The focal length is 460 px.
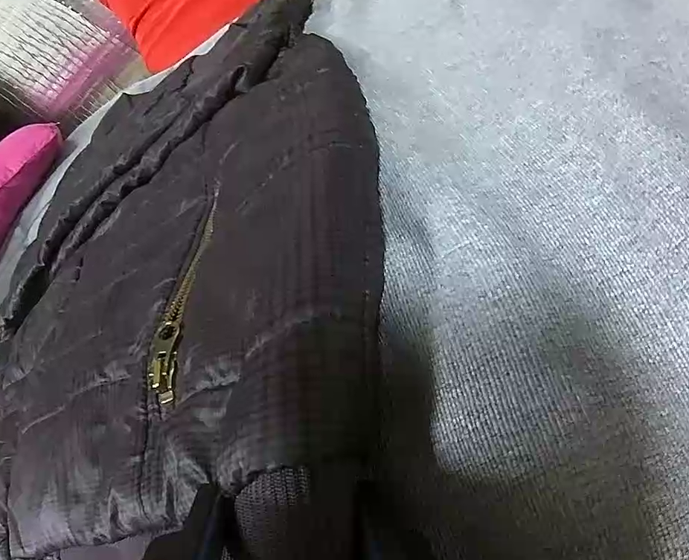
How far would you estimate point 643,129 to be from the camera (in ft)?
0.39

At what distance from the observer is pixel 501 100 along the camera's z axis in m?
0.17

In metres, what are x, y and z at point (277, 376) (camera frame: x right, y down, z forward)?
(-0.016, 0.023, 0.107)

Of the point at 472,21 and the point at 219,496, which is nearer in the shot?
the point at 219,496

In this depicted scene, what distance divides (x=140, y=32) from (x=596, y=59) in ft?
2.85

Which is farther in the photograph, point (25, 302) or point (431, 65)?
point (25, 302)

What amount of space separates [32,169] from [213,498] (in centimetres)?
71.3

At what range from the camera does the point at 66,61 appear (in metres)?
0.85

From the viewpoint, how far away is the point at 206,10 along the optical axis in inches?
27.19

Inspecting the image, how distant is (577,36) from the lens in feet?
0.52

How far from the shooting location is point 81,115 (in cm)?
96.3

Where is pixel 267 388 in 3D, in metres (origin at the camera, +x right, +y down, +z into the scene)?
(-0.018, 0.026, 0.106)

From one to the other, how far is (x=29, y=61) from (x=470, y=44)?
1072 mm

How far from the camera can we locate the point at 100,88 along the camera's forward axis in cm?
93.3

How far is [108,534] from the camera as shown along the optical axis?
123 millimetres

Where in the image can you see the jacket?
(201,268)

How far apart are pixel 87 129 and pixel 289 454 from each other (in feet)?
2.33

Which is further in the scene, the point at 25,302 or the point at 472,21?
the point at 25,302
